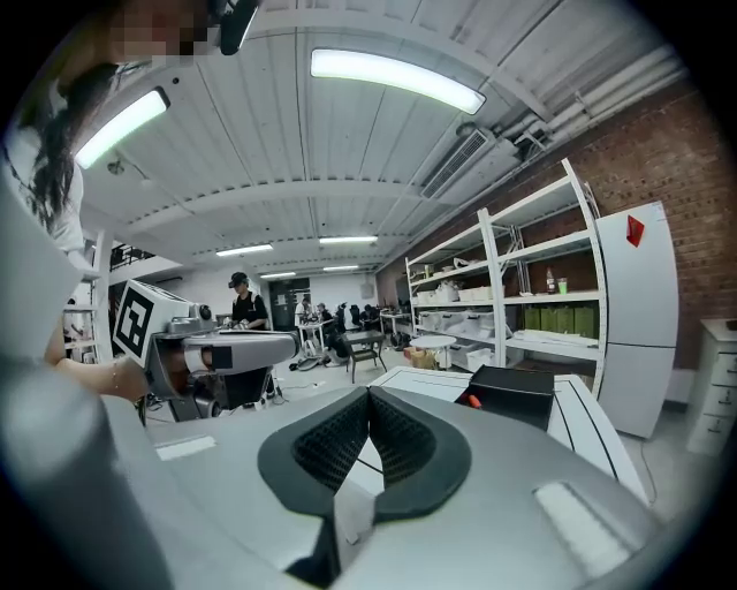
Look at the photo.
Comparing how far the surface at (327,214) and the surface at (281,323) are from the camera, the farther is the surface at (281,323).
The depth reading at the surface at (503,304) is one hundred fifty-one centimetres.
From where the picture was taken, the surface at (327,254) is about five hundred thirty centimetres away.
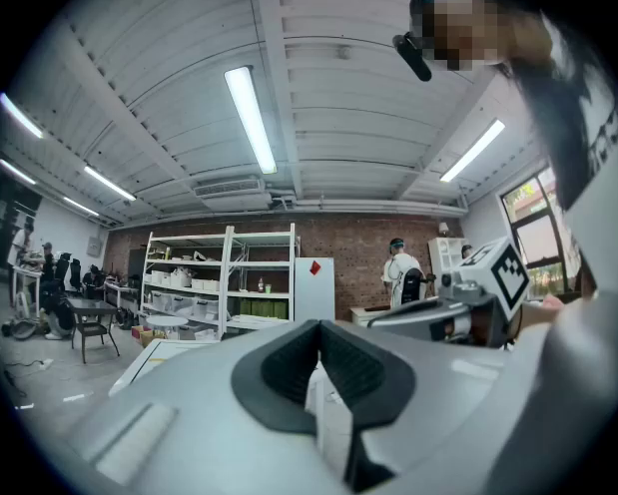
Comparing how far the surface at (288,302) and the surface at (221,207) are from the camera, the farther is the surface at (221,207).
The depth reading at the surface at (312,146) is one hundred eighty-four centimetres.
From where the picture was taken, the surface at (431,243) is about two hundred fifty-five centimetres away.
